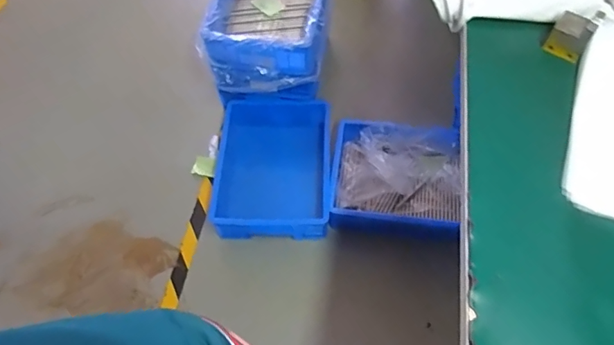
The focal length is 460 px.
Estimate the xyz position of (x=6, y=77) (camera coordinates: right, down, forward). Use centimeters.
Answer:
(-105.8, -33.4, 163.7)

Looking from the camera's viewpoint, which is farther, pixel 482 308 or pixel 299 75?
pixel 299 75

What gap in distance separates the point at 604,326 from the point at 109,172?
4.545ft

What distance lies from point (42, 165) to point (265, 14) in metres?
0.825

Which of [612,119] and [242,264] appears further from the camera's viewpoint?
[242,264]

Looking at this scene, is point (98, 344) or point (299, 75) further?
point (299, 75)

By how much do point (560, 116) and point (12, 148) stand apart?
1478 millimetres

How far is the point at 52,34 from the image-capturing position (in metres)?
1.699

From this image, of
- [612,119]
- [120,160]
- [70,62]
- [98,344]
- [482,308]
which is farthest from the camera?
[70,62]

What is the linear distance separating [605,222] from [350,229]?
0.781 meters

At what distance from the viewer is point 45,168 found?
143.8 cm

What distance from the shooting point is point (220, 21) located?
1251 mm

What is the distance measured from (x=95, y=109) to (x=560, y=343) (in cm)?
140.4

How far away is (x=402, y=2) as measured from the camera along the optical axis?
5.634 ft

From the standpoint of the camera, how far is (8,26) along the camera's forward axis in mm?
1658

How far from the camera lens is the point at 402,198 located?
3.923 ft

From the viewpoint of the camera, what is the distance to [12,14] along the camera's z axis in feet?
5.444

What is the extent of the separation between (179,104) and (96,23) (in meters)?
0.644

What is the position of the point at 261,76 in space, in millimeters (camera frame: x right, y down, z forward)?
(-127, -269, 1285)

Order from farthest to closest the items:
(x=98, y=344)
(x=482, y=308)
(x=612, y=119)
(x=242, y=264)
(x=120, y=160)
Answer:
(x=120, y=160) > (x=242, y=264) > (x=612, y=119) > (x=482, y=308) > (x=98, y=344)

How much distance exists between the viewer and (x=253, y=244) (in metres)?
1.236

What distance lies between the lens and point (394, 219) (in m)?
1.159

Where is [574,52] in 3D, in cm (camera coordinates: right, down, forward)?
(31.9, -14.3, 53.8)
